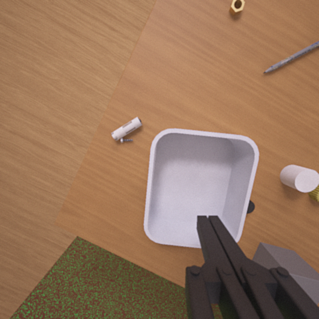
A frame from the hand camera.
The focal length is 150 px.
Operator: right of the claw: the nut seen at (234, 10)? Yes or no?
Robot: Yes
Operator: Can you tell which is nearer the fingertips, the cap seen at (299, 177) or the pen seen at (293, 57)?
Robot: The cap
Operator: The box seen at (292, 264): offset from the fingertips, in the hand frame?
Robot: 172 mm right, 139 mm down and 96 mm forward
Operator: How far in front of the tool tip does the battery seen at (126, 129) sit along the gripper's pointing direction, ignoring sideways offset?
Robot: Roughly 130 mm
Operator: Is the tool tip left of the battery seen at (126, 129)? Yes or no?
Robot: No
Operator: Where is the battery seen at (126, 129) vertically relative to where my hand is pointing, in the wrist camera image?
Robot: 73 mm up
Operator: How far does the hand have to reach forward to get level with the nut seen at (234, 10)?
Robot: Roughly 139 mm
